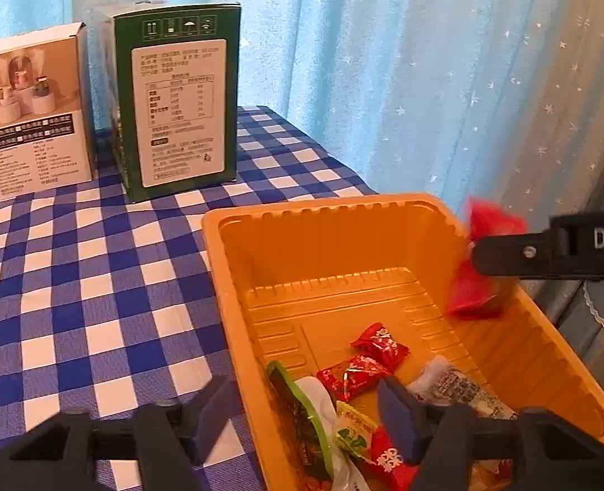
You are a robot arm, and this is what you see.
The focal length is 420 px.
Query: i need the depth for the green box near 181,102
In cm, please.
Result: 39.1 centimeters.
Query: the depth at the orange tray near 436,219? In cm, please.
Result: 36.2 centimeters.
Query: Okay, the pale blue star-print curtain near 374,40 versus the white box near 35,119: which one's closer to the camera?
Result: The white box.
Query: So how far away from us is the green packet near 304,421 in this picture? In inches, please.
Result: 8.9 inches.
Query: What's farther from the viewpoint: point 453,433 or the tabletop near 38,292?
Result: The tabletop near 38,292.
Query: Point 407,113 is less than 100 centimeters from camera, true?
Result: Yes.
